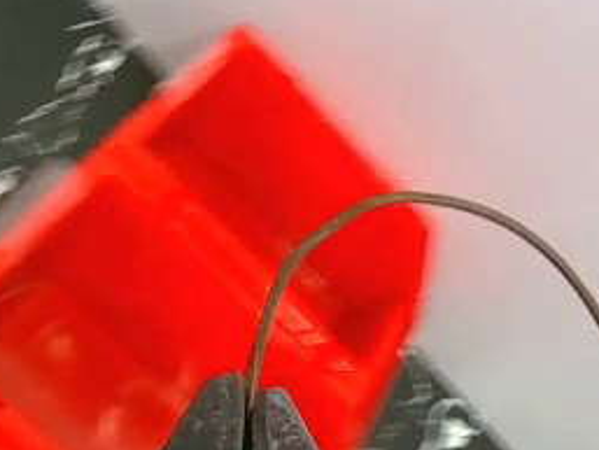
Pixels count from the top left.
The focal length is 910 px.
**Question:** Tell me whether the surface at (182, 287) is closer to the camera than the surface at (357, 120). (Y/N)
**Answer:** Y

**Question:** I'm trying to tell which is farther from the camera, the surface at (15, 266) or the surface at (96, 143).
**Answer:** surface at (96, 143)

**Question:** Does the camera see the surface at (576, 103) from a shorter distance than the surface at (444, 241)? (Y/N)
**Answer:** Y

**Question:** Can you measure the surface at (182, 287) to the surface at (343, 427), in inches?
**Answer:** 3.5

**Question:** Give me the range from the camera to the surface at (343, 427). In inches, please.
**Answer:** 14.9

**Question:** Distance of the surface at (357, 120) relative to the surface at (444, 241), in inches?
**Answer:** 3.1

